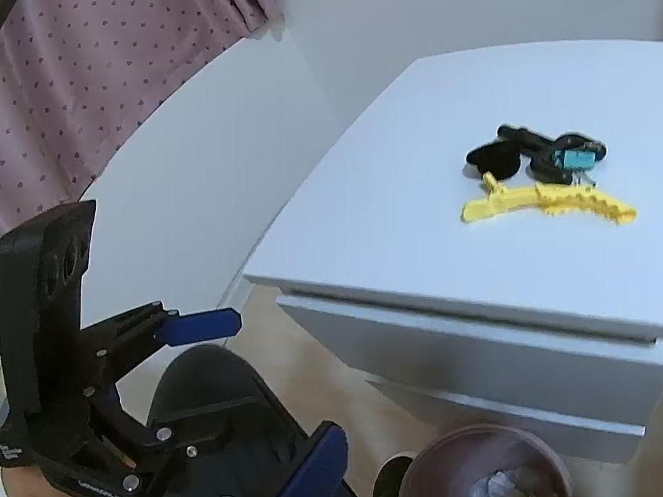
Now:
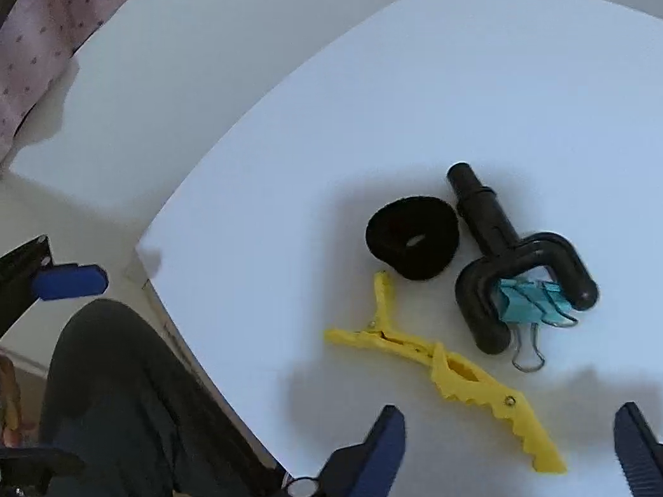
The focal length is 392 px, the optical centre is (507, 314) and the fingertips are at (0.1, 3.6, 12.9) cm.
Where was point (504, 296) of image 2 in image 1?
[560, 158]
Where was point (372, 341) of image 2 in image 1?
[497, 199]
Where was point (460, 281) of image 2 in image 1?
[532, 164]
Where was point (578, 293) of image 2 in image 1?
[596, 150]
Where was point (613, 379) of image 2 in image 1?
[633, 177]
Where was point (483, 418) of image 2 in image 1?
[575, 211]
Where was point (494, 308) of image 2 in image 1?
[558, 164]
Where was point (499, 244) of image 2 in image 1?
[544, 144]
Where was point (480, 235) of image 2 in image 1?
[531, 145]
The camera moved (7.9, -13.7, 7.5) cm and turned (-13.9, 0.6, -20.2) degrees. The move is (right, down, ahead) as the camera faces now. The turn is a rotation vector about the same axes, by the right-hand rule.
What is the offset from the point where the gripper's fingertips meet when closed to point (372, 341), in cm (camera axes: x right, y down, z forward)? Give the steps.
Same point in image 1: (497, 199)
Lens distortion: small
Without the rotation = (497, 199) rotated by (13.9, -0.6, 20.2) degrees = (554, 91)
Parallax in y = 91 - 341 = -250 px
Pixels from centre = 91 - 314 = -223 px
Depth = (focal length * move down - pixels from centre * move ahead) / parallax = (392 * (-13.7) - (-223) * 7.5) / (-250) = (-5370.4 - (-1672.5)) / (-250) = -3697.9 / (-250) = 14.8 cm
Right of the camera: about -5.3 cm
Down from the camera: about 1.1 cm
Offset = (right, down, depth) - fingertips = (-5.3, 1.1, 14.8) - (0.1, 3.6, 12.9) = (-5.4, -2.5, 1.9) cm
Between the fingers? no
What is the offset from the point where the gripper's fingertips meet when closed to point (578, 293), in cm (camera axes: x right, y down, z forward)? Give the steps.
Same point in image 1: (596, 150)
Lens distortion: too large to triangulate
Depth: about 14.3 cm
Right of the camera = (x - centre x) * depth / focal length = (578 - 507) * 14.3 / 392 = 2.6 cm
Down from the camera = (y - centre y) * depth / focal length = (293 - 314) * 14.3 / 392 = -0.8 cm
Offset = (right, down, depth) - fingertips = (2.6, -0.8, 14.3) - (0.1, 3.6, 12.9) = (2.5, -4.4, 1.4) cm
Between the fingers? no
